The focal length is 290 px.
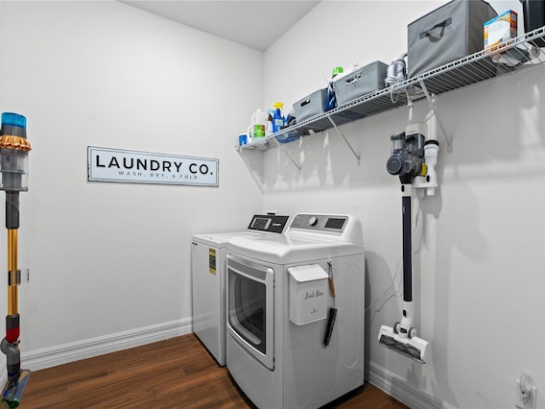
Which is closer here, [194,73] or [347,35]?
[347,35]

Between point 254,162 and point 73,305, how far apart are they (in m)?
2.00

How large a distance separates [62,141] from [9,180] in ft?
3.60

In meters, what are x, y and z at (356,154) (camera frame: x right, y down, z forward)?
(0.60, -0.36, 2.04)

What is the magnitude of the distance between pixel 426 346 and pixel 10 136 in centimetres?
217

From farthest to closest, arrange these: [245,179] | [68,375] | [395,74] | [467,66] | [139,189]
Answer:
[245,179] > [139,189] > [68,375] > [395,74] > [467,66]

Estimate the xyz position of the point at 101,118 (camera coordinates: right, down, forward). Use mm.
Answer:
(-1365, -686, 2345)

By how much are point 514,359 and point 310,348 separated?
0.93 metres

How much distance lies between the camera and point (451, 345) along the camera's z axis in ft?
4.93

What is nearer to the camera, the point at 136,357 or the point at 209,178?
the point at 136,357

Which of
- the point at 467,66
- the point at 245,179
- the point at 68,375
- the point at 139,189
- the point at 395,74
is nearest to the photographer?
the point at 467,66

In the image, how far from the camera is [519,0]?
118cm

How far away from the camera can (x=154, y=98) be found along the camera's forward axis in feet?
8.42

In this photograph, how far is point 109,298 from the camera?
237cm

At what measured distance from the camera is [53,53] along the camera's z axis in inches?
85.4

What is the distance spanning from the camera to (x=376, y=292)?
1.90m

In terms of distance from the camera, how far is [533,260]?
1.22m

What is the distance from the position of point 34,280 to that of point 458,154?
2.86 metres

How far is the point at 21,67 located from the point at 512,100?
299 centimetres

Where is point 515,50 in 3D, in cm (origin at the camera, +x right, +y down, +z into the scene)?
(97, -61, 114)

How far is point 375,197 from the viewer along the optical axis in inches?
75.4

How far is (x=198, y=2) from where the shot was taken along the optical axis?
2.40 metres

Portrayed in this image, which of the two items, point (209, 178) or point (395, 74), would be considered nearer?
point (395, 74)
